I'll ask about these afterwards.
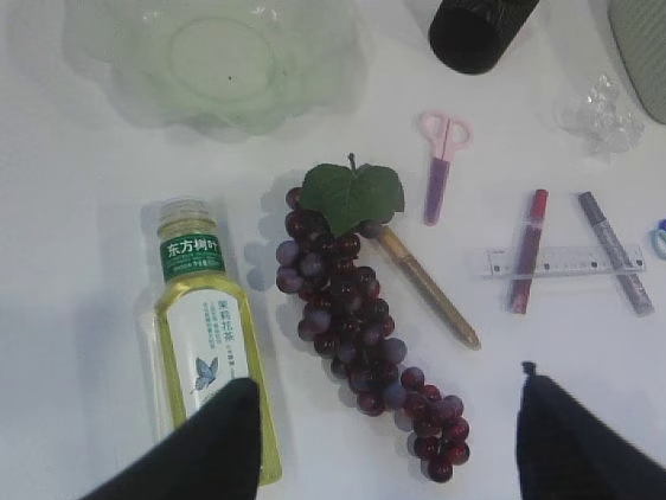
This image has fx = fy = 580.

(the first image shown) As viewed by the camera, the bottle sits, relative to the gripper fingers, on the left.
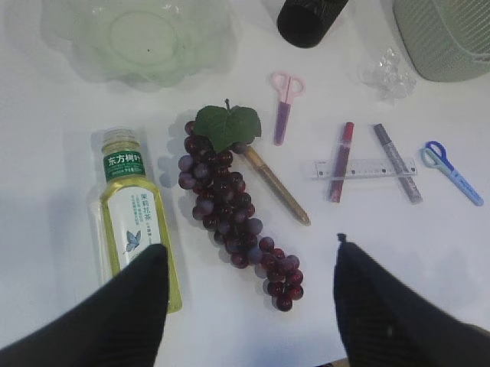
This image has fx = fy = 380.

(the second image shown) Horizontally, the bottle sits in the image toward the left.
